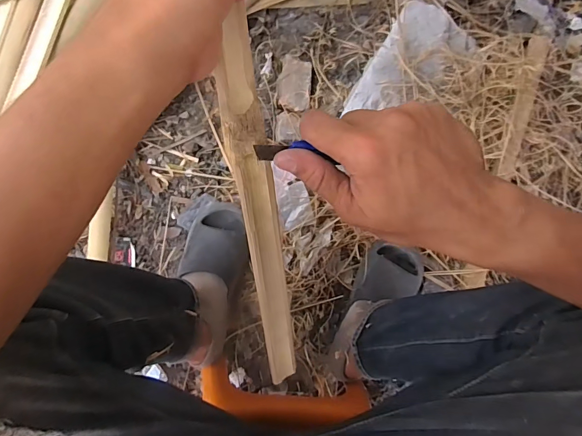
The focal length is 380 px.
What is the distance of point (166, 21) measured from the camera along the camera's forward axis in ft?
0.55

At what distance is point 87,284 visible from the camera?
0.40 meters

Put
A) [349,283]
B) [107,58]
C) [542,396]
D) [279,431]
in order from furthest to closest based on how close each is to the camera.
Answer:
[349,283], [279,431], [542,396], [107,58]

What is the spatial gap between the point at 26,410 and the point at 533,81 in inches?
36.80

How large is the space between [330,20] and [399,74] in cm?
21.4

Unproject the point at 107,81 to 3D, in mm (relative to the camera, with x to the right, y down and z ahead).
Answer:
(-81, -60, 168)

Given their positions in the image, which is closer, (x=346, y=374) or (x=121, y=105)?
(x=121, y=105)

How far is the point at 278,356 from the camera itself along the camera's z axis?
37.1 centimetres

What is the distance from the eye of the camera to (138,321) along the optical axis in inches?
17.46

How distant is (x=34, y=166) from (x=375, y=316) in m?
0.58

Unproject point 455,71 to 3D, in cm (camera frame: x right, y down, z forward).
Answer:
(30.3, -27.1, 72.5)

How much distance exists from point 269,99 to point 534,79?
51.9cm

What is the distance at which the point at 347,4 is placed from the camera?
84.2 centimetres

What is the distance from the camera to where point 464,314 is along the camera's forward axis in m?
0.51

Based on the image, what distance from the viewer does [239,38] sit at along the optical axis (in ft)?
0.74

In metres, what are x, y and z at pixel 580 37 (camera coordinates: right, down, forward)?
(0.650, -0.407, 0.895)

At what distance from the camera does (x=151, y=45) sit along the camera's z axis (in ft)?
0.56

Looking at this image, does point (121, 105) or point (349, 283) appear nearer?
point (121, 105)

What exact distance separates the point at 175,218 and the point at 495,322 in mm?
572

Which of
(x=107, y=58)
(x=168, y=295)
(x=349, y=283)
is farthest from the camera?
(x=349, y=283)

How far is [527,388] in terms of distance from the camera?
0.36 m

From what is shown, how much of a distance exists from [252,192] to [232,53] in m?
0.09

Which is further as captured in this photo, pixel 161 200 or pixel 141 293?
pixel 161 200
